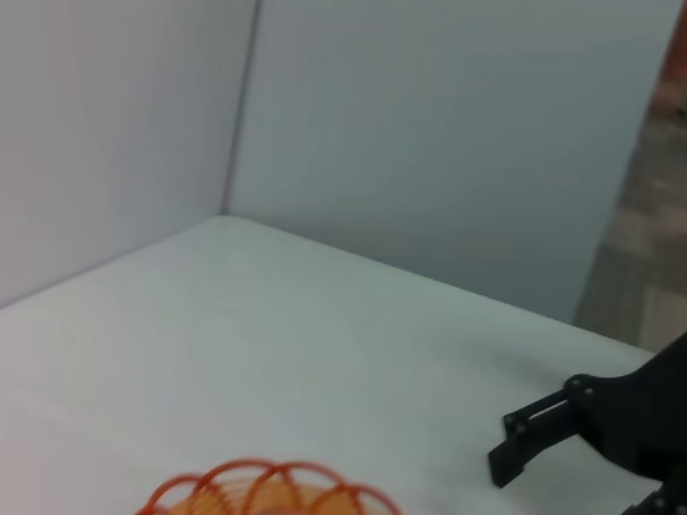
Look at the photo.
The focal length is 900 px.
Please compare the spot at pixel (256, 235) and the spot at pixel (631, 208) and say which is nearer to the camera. It's the spot at pixel (256, 235).
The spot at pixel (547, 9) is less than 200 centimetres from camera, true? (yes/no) yes
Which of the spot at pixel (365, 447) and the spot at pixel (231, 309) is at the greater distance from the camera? The spot at pixel (231, 309) is further away.
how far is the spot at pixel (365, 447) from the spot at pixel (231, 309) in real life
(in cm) Looks like 19.1 centimetres.
